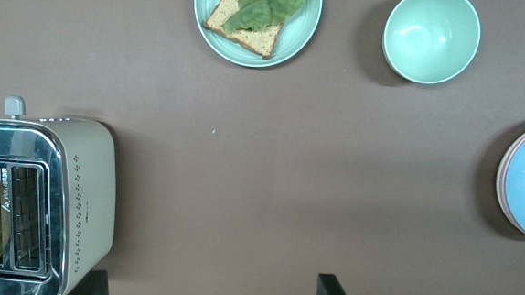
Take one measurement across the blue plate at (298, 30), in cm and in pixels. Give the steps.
Real span ≈ 19.8 cm
Opposite edges: (195, 1), (321, 1)
Span in pixels = 321 - 195 = 126 px
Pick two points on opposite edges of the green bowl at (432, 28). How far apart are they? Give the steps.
Real span ≈ 13.2 cm
Opposite edges: (383, 35), (479, 35)
Span in pixels = 479 - 383 = 96 px
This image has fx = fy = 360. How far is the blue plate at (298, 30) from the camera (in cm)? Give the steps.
Distance = focal length · real span / span in pixels = 360 · 19.8 / 126 = 56.6 cm
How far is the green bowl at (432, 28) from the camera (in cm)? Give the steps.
Distance = focal length · real span / span in pixels = 360 · 13.2 / 96 = 49.5 cm
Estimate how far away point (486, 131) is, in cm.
57.0
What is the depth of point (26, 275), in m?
0.47
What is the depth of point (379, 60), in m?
0.57
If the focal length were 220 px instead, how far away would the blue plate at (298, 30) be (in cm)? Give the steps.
Distance = focal length · real span / span in pixels = 220 · 19.8 / 126 = 34.6 cm
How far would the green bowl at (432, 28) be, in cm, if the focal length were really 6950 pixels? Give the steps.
Distance = focal length · real span / span in pixels = 6950 · 13.2 / 96 = 955.6 cm
